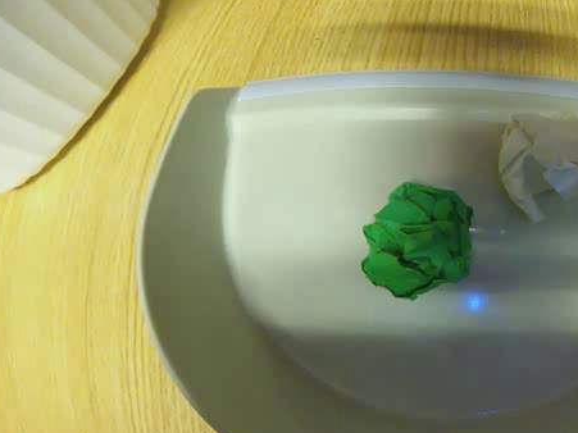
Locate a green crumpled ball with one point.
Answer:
(418,240)

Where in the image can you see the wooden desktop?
(60,352)

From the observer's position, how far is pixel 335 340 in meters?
0.15

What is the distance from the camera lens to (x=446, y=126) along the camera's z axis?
5.99 inches

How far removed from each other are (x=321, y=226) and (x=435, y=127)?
6.3cm

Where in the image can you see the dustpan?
(458, 416)

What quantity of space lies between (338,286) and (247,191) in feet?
0.20

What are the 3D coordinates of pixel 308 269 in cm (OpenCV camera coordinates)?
(0.7, 2.3, 16.1)

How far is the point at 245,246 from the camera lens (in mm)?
173

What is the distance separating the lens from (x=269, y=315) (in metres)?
0.16

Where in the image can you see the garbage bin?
[9, 83]

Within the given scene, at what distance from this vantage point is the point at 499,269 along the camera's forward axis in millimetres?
134

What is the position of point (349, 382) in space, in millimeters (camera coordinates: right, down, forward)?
(20, 71, 144)

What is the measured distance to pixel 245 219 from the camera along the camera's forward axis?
17.6cm

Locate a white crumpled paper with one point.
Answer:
(550,163)

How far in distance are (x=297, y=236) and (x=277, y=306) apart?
33 millimetres

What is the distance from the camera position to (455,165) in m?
0.15

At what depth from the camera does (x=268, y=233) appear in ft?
0.56
